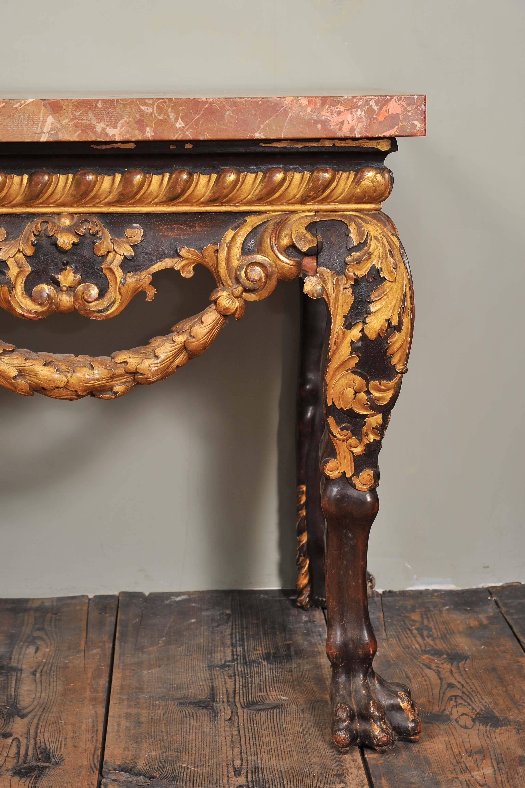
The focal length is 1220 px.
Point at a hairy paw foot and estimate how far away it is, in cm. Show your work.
Position in the image: (370, 712)
Opposite edges: (330, 693), (418, 734)
Span in pixels = sqrt((418 - 330)**2 + (734 - 693)**2) = 97 px
True span ~ 13.1 cm
Depth = focal length * true span / span in pixels = 1220 * 13.1 / 97 = 164.8 cm
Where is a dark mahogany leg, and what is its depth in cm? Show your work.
Position in the image: (351, 460)
Opposite edges: (359, 216), (359, 744)
Span in pixels = 744 - 216 = 528 px
True span ~ 69.3 cm
Depth = focal length * true span / span in pixels = 1220 * 69.3 / 528 = 160.1 cm
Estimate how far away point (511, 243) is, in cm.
202.7
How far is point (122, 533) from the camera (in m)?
2.113
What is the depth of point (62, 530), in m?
2.107
